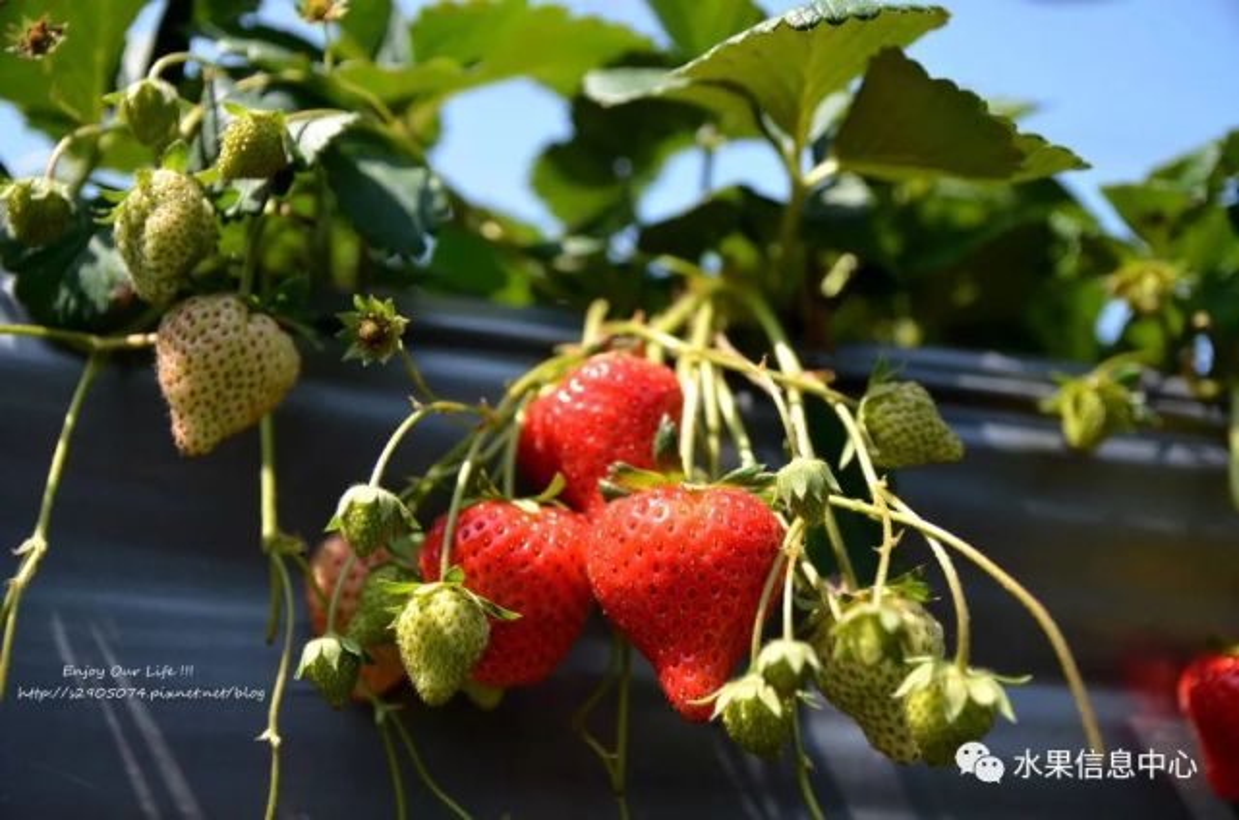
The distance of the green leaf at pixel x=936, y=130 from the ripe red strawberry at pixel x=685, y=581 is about 0.140m.
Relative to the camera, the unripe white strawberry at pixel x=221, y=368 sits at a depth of 0.415m.
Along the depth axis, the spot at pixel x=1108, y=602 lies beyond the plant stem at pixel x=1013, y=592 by 0.105m.
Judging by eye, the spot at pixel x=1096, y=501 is 0.492m from the camera.
